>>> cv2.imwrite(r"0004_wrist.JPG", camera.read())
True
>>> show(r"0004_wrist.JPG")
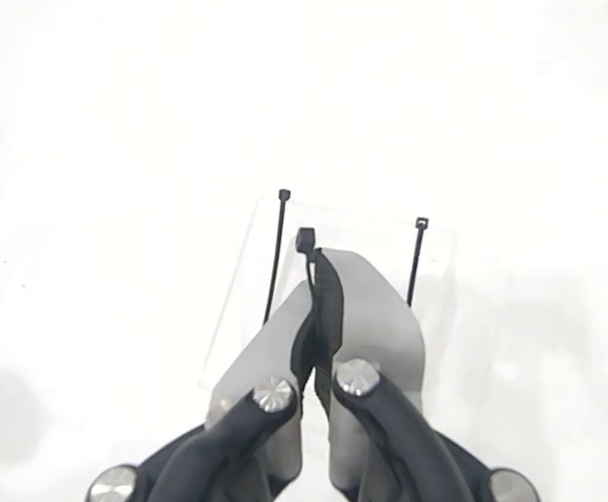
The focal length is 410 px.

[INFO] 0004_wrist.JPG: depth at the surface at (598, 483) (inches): 6
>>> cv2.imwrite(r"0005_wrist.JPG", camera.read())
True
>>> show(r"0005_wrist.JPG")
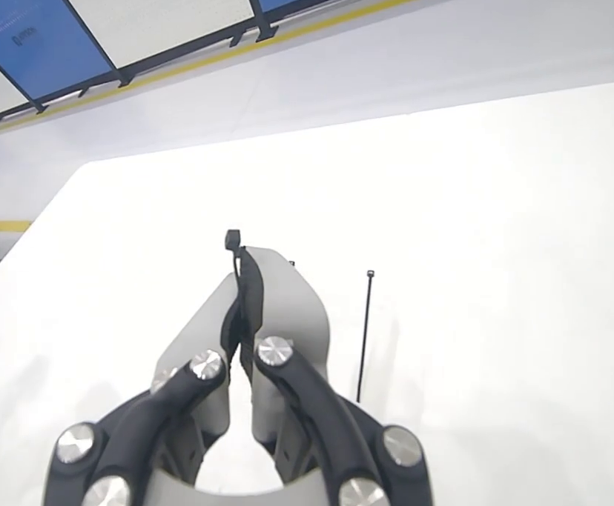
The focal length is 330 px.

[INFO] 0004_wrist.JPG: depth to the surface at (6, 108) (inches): 14
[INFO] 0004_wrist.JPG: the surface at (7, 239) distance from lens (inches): 12
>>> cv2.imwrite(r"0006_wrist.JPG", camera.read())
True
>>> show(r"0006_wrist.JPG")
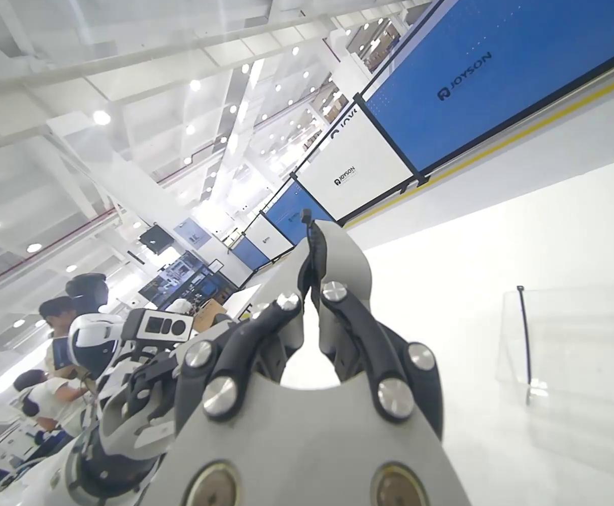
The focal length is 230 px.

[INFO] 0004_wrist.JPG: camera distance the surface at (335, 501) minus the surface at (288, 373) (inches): 4
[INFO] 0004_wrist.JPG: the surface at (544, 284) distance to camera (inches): 7
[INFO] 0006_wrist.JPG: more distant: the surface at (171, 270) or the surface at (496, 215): surface at (171, 270)
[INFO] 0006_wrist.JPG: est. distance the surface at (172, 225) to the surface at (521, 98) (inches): 162
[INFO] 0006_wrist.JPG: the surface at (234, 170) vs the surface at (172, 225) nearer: surface at (172, 225)
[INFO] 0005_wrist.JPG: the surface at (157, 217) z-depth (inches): 17
